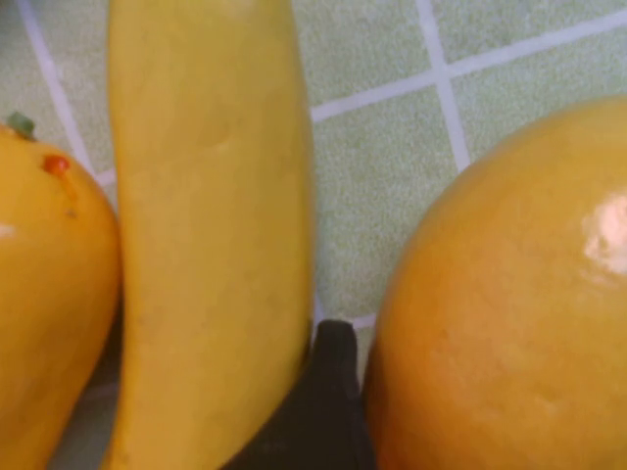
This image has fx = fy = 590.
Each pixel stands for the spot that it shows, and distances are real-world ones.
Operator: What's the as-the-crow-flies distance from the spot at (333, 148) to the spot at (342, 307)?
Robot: 3.6 centimeters.
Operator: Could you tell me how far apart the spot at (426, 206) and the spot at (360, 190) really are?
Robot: 1.5 centimeters.
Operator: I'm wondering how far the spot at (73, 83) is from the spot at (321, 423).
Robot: 9.8 centimeters.
